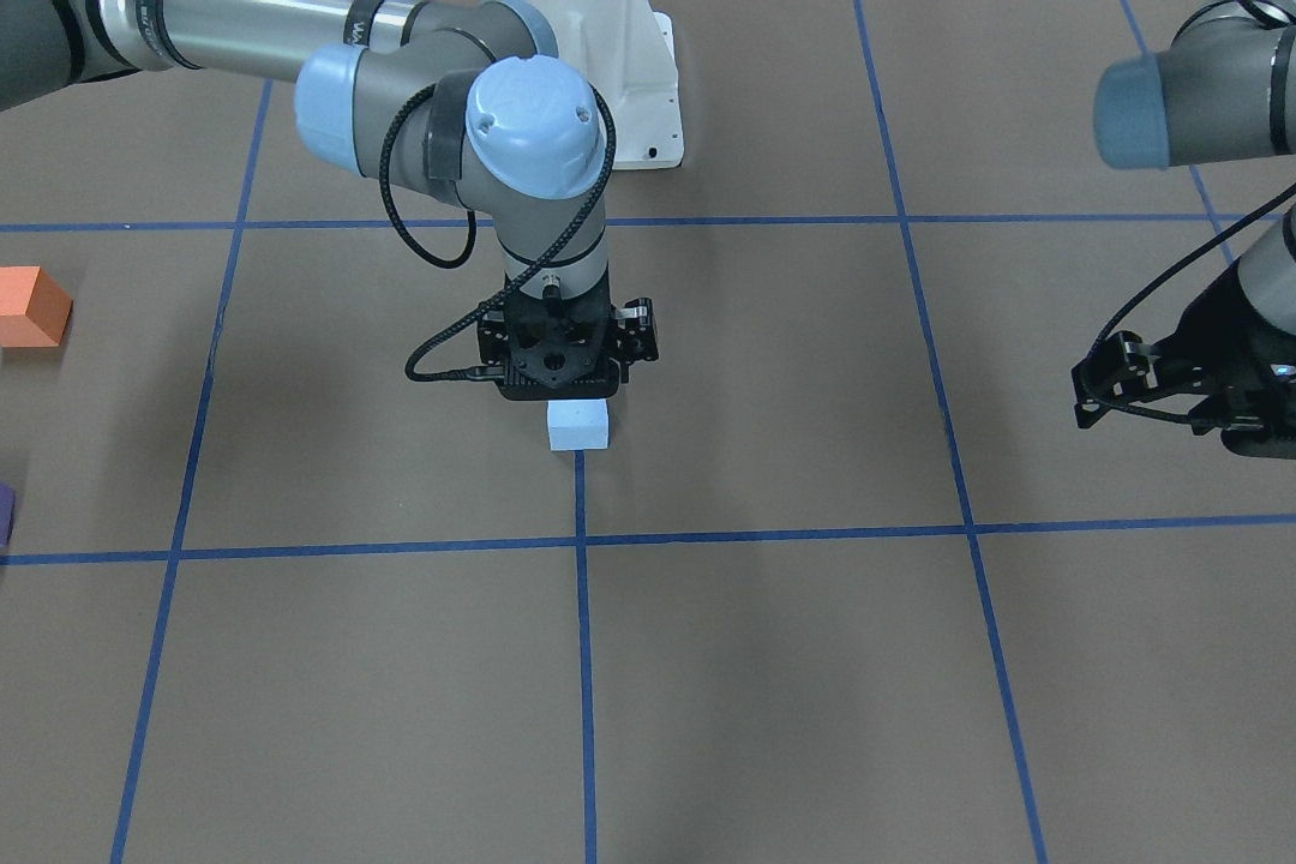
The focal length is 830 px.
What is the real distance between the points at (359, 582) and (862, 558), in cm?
50.2
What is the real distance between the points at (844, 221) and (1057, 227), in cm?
26.8
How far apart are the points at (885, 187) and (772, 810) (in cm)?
74.2
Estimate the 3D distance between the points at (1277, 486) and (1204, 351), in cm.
50.8
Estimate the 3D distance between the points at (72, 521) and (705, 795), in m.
0.664
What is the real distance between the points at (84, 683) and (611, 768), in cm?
48.6
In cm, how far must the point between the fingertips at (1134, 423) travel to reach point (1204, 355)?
13.1
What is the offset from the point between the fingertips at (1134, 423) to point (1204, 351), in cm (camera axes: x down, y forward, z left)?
-4.3, -12.3, 2.9
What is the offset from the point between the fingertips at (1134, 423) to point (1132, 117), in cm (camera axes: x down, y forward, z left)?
-19.8, -10.5, 6.5
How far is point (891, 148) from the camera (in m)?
1.067
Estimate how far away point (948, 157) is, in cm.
107.0
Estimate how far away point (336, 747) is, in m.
0.746
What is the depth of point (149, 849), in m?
0.705
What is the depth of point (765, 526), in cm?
85.0
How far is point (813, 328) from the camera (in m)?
0.955
